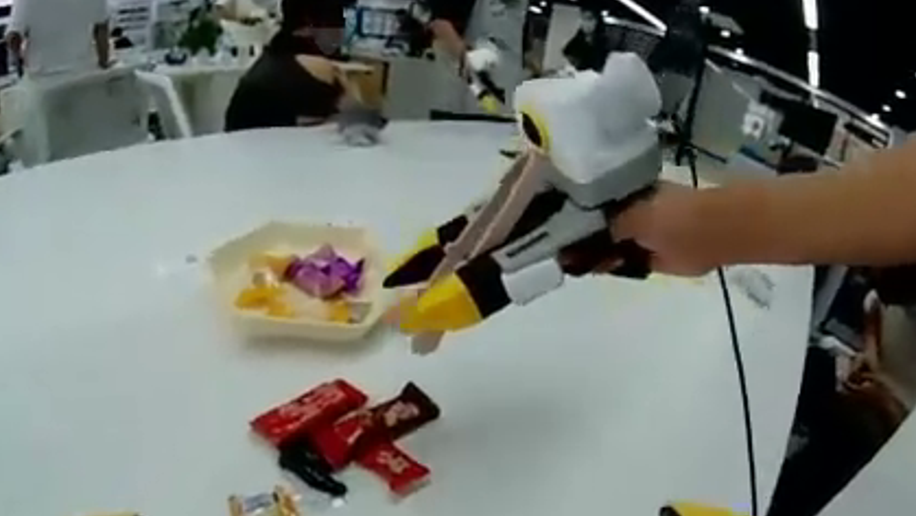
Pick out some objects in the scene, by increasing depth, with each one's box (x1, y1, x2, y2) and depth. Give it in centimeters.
- red candy bar: [359, 444, 431, 499]; 28.3 cm
- black candy wrapper: [280, 439, 348, 499]; 28.8 cm
- red candy bar: [310, 385, 439, 470]; 30.2 cm
- red candy bar: [251, 380, 367, 448]; 33.3 cm
- yellow candy wrapper: [234, 286, 275, 310]; 42.7 cm
- yellow candy wrapper: [249, 254, 293, 282]; 46.4 cm
- beige tray: [208, 221, 394, 343]; 46.6 cm
- purple candy wrapper: [284, 245, 365, 300]; 47.7 cm
- white office chair: [138, 72, 195, 140]; 94.2 cm
- white office chair: [20, 68, 151, 166]; 115.8 cm

